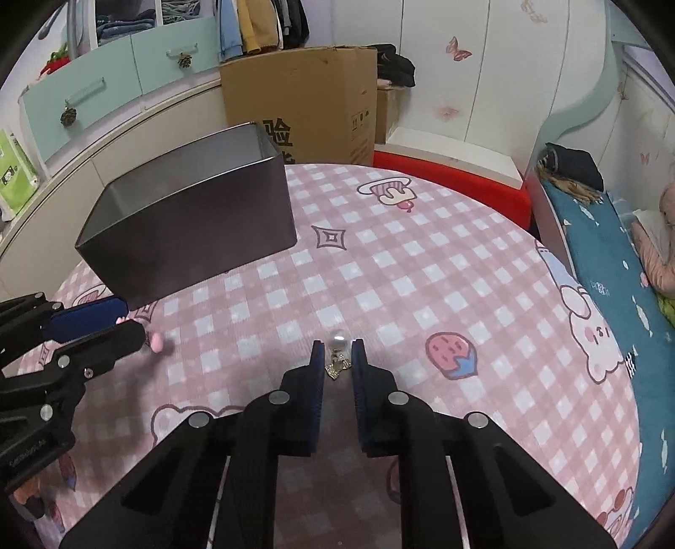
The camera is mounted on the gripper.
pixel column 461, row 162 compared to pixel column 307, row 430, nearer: pixel column 307, row 430
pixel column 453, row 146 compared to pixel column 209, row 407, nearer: pixel column 209, row 407
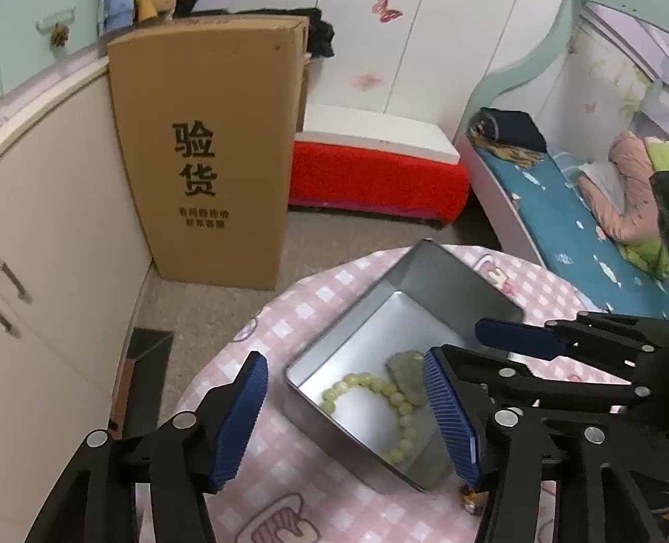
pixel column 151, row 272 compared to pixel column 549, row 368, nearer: pixel column 549, row 368
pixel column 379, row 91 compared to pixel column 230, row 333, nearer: pixel column 230, row 333
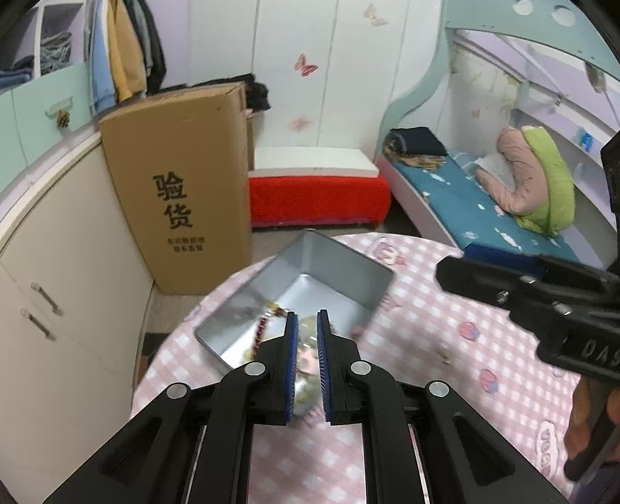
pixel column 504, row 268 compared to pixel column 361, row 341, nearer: pixel column 504, row 268
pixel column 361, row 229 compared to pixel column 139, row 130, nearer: pixel column 139, row 130
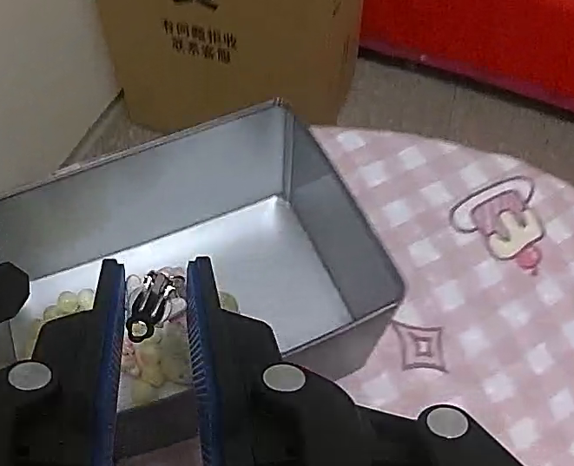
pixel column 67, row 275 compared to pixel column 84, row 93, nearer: pixel column 67, row 275
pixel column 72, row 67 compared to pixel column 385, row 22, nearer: pixel column 72, row 67
